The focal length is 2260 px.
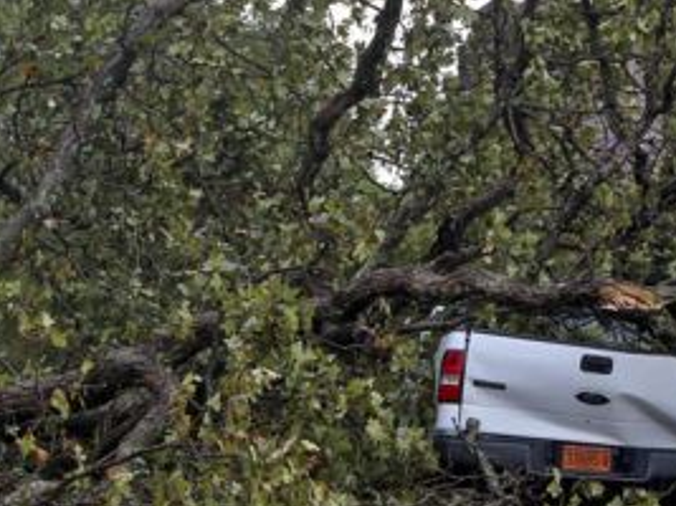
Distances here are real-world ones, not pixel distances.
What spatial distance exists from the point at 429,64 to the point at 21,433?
196 inches

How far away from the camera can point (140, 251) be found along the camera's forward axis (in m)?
17.9

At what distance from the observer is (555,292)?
14.4 m

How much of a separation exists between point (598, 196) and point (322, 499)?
16.1 ft

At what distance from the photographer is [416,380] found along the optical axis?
14.6m

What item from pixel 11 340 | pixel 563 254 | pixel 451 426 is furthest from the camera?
pixel 11 340

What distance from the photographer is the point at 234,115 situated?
1786cm

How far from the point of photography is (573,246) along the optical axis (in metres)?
16.2

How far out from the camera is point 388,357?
14720 mm

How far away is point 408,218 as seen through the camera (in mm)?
16497

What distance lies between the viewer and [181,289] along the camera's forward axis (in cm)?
1628

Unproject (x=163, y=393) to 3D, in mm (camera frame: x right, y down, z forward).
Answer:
(-1051, 847, 13636)

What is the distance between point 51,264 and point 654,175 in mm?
4861

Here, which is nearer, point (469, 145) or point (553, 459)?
point (553, 459)

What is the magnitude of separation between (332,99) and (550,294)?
10.7 feet

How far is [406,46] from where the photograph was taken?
17.6 m

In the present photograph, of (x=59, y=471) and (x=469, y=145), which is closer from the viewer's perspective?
(x=59, y=471)

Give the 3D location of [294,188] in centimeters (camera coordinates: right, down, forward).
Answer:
(-32, -48, 1692)

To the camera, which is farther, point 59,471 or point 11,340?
point 11,340

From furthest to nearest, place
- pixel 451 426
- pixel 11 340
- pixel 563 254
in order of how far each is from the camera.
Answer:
pixel 11 340 → pixel 563 254 → pixel 451 426

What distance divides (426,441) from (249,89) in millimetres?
5058

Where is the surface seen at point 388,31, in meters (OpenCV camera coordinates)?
(0.37, -1.61, 16.46)

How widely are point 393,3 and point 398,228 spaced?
5.33 ft
